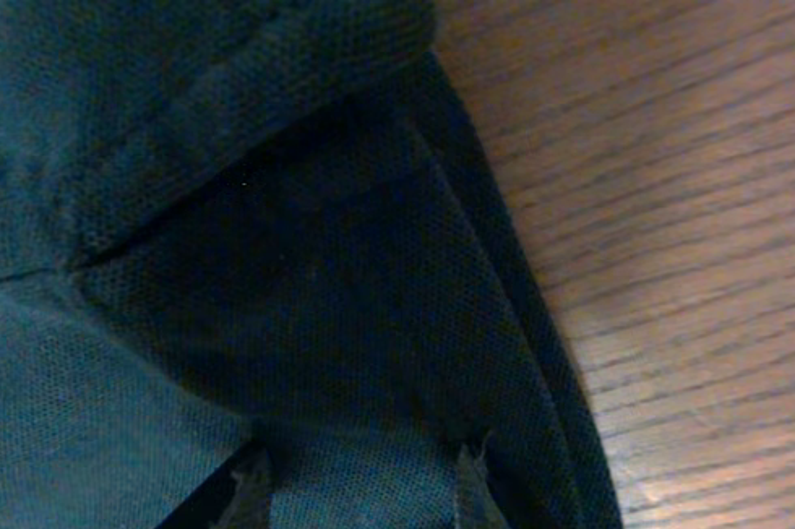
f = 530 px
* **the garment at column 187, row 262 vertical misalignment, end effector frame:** up: 0.039 metres
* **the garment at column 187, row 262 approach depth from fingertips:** 0.010 metres
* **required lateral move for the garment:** left
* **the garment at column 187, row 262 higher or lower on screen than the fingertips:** higher
